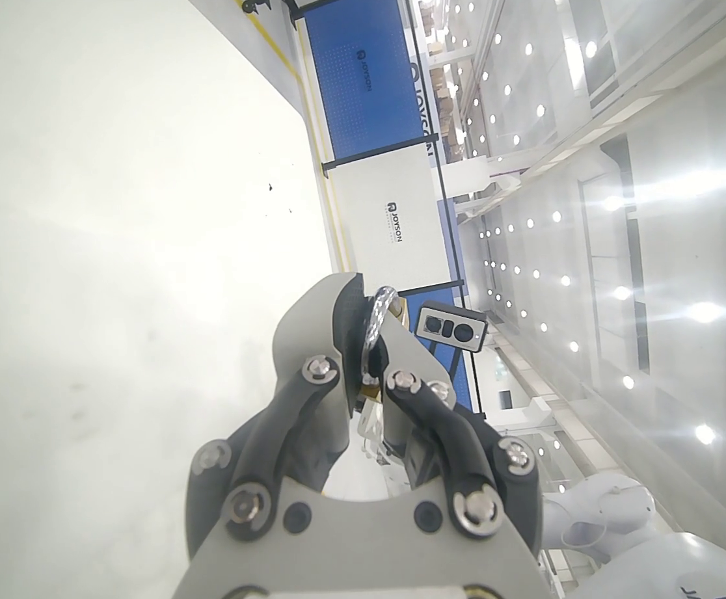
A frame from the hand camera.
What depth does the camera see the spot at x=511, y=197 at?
617.2cm
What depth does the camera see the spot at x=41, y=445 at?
16.0cm
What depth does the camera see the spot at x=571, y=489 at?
54.5cm
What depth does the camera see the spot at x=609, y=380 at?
479.9cm
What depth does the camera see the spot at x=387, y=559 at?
5.3cm
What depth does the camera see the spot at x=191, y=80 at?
34.1cm
